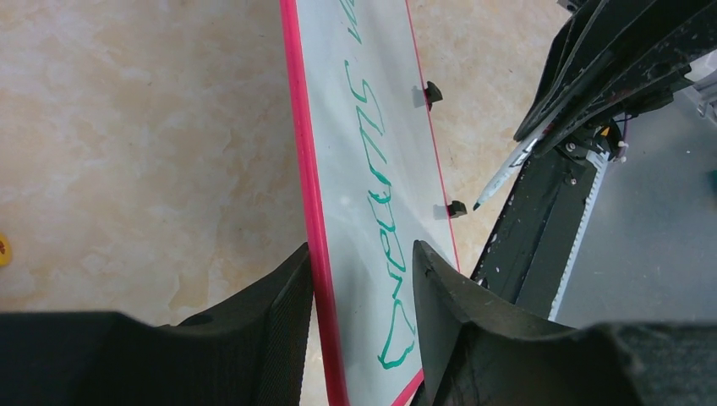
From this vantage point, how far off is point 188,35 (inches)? 14.7 inches.
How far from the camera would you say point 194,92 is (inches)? 14.2 inches.
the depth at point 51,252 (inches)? 11.4 inches.
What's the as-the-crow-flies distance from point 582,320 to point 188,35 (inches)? 23.0 inches.
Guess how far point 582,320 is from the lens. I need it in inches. 19.0 inches.
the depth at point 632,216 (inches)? 22.5 inches.
